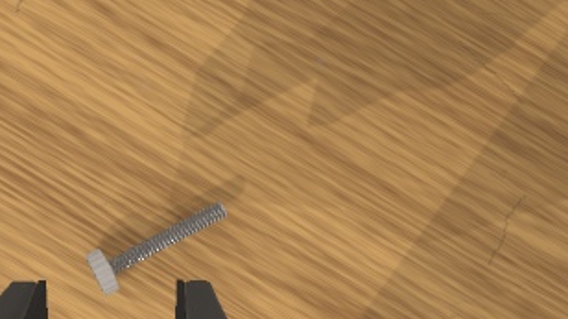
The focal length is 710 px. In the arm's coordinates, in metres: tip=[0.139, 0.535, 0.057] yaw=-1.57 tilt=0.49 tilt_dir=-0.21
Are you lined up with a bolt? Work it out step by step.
Bolt: at (150, 246)
Where the gripper would land: (103, 307)
Error right in the image ≈ 0.011 m
Error up in the image ≈ 0.016 m
Image right, in the arm's axes = (cos(yaw), sin(yaw)) = (cos(-1.57), sin(-1.57)) = (0.001, -1.000)
Image up, in the arm's axes = (-sin(yaw), cos(yaw)) = (1.000, 0.001)
Move = error right × image right + error up × image up = 0.011 × (0.001, -1.000) + 0.016 × (1.000, 0.001) = (0.016, -0.011) m
Goal = tip + move = (0.139, 0.535) + (0.016, -0.011) = (0.155, 0.524) m
Length of the move = √(0.016² + (-0.011)²) = 0.019 m
Lined up (within 0.02 m)? 0.019 < 0.02, so yes
